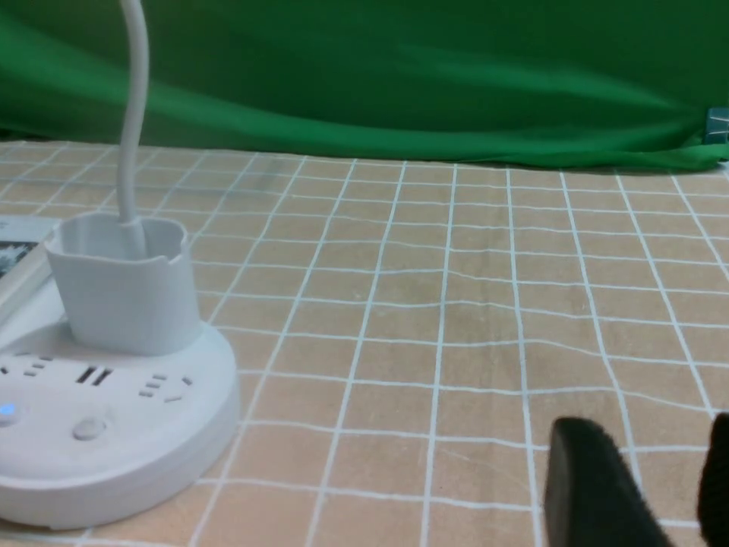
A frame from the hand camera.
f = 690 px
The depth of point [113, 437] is 31 centimetres.
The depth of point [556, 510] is 9 centimetres.
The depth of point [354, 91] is 65 centimetres.
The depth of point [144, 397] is 33 centimetres.
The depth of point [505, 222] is 55 centimetres.
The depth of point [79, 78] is 66 centimetres.
